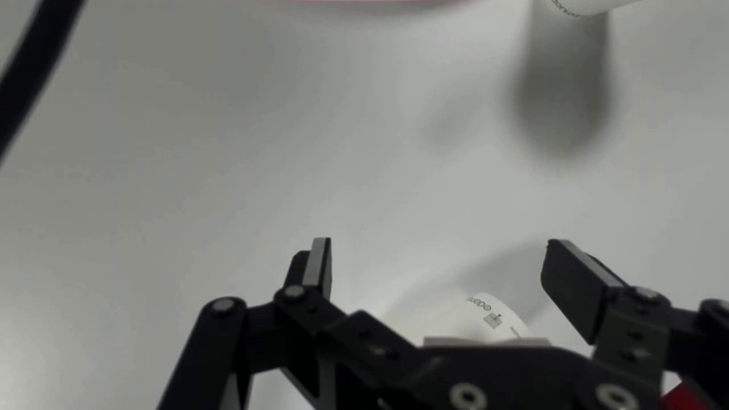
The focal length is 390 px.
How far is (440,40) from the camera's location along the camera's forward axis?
236 mm

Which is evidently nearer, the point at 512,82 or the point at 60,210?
the point at 60,210

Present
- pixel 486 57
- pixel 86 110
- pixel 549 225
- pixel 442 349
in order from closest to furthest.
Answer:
pixel 442 349 → pixel 86 110 → pixel 486 57 → pixel 549 225

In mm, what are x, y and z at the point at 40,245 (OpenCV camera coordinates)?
(-170, 22, 208)

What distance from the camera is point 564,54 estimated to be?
25.3 cm

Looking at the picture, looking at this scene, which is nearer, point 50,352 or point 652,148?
point 50,352

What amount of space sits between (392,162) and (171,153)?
12.6 centimetres

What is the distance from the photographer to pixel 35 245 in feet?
0.682

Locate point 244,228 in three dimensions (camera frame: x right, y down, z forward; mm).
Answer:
(-67, 14, 227)

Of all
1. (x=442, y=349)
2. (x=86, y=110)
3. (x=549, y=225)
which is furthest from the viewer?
(x=549, y=225)

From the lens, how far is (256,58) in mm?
218

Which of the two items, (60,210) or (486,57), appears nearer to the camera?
(60,210)

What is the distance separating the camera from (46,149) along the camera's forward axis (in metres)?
0.204

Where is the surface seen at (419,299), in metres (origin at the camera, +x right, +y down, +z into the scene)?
(0.040, 0.062, 0.254)

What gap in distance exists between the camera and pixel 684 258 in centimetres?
29.2

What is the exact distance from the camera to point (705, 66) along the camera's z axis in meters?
0.275

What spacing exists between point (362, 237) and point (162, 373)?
0.142 meters

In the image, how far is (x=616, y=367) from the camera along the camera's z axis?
7.9cm

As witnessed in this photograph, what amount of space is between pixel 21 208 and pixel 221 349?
0.188 m

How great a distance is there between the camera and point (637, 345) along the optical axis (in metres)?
0.087

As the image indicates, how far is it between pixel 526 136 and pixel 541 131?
11 millimetres

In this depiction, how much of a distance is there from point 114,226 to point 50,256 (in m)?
0.036

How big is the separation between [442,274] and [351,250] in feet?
0.209
